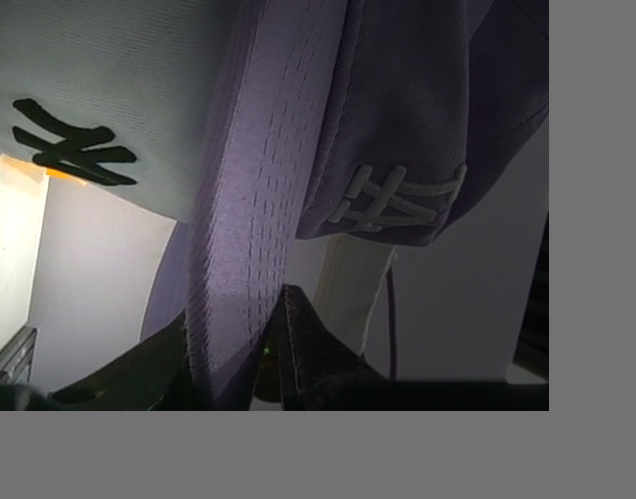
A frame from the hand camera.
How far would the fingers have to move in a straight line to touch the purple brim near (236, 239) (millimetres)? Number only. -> 52
